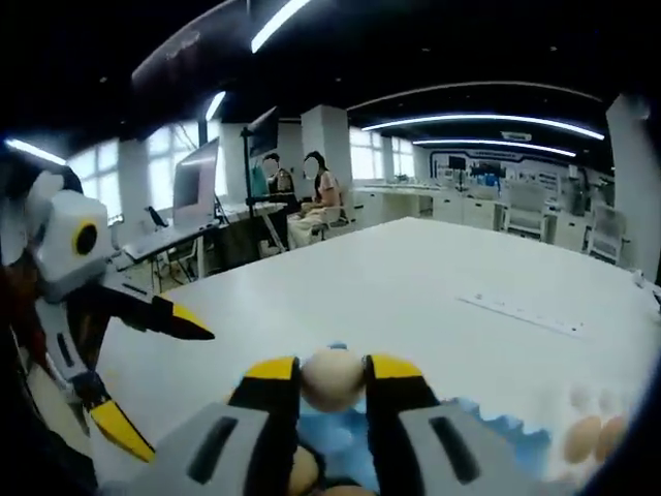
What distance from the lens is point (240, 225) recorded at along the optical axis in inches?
75.21

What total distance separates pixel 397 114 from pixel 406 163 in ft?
5.852

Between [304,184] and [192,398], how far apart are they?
4.957 metres

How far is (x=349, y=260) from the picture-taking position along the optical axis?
0.517 meters

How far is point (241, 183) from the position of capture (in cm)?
397.5

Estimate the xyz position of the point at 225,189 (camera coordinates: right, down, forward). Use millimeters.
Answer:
(-2149, -1326, 3816)

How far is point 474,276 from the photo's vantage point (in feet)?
1.249

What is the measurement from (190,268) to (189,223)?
1452 mm

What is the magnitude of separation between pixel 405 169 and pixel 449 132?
5.931 feet

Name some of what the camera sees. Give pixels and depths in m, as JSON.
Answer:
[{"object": "pale egg", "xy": [332, 378], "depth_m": 0.099}]

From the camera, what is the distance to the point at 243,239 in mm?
1943

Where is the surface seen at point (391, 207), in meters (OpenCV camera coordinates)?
(0.866, -0.719, 3.068)

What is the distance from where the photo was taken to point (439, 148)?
537.0cm

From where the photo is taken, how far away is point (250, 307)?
13.55 inches

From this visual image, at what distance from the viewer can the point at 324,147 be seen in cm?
375.9

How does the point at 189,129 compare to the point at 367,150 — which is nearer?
the point at 189,129

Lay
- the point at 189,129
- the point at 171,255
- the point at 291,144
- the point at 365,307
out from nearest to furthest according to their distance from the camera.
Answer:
1. the point at 365,307
2. the point at 171,255
3. the point at 189,129
4. the point at 291,144

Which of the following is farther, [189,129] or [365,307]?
[189,129]
